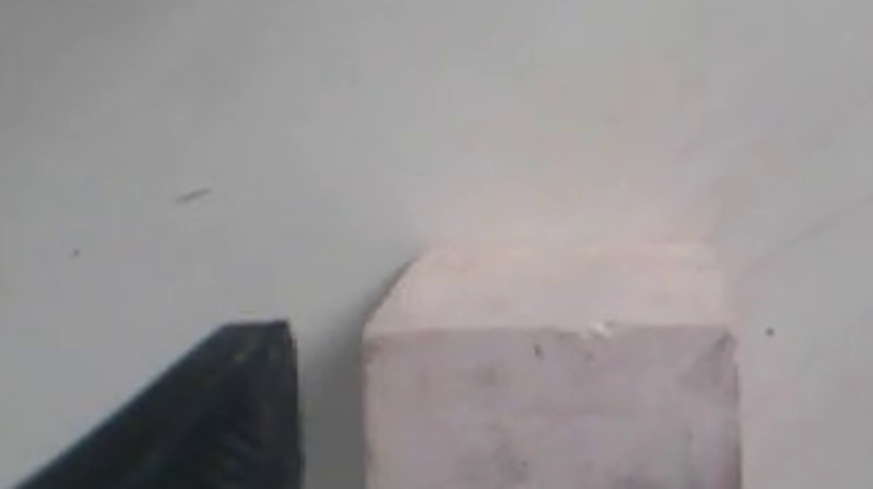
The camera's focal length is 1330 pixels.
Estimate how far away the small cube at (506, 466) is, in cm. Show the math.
True span ~ 3.9 cm
Edges: (369, 469), (739, 463)
Span in pixels = sqrt((739 - 369)**2 + (469 - 463)**2) = 370 px
Distance = focal length * true span / span in pixels = 1330 * 3.9 / 370 = 14.0 cm
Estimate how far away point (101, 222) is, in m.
0.18
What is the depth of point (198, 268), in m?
0.18
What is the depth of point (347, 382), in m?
0.18
